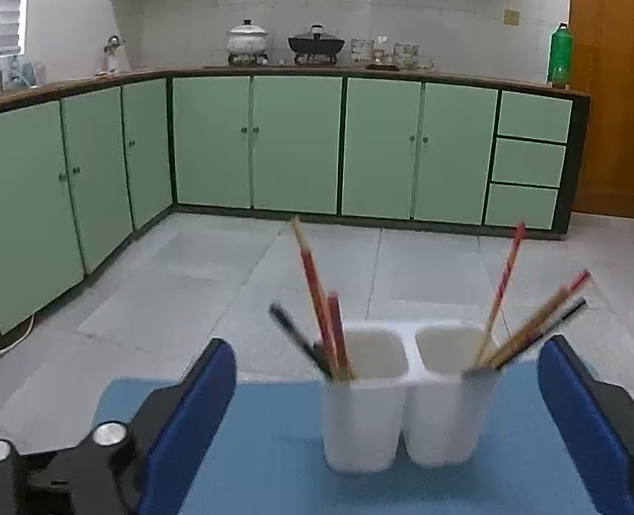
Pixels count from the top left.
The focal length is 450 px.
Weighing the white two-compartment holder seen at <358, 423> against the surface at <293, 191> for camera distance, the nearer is the white two-compartment holder seen at <358, 423>.
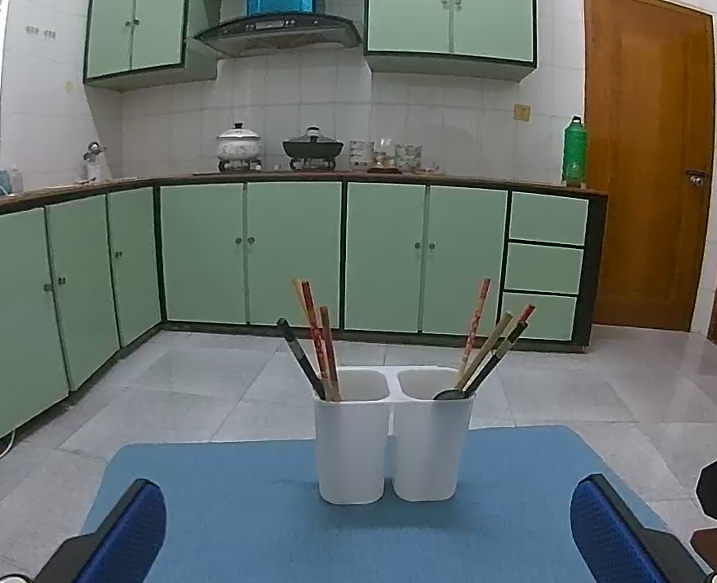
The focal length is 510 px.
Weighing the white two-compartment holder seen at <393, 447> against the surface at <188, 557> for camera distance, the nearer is the surface at <188, 557>.
